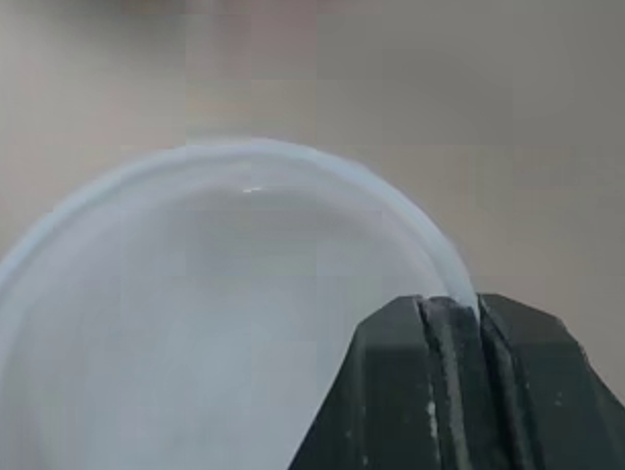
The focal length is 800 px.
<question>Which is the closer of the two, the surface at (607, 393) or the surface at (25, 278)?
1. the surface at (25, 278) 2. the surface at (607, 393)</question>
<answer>2</answer>
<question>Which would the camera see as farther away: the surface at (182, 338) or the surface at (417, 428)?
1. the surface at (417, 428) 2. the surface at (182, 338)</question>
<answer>2</answer>
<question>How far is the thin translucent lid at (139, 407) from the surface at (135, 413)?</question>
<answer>0.1 cm</answer>
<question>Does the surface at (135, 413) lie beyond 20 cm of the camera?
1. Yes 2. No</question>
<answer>2</answer>
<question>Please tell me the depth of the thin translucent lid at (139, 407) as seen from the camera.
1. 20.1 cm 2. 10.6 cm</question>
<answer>2</answer>
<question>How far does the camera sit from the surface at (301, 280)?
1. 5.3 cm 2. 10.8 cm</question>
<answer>2</answer>
